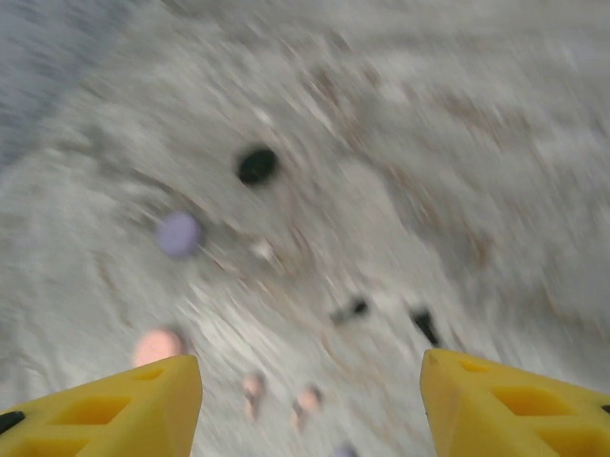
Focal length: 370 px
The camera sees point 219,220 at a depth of 40.9 centimetres.
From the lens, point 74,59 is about 71.3 centimetres away.
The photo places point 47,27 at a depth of 66.4 centimetres.
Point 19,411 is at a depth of 6.5 centimetres.
